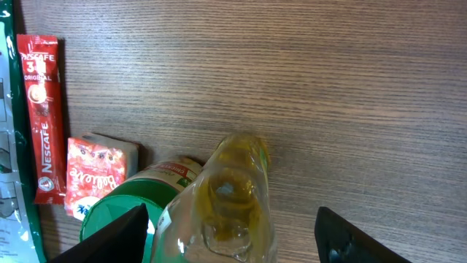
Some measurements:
fingertips to the bottle at (216, 227) (m) = 0.017
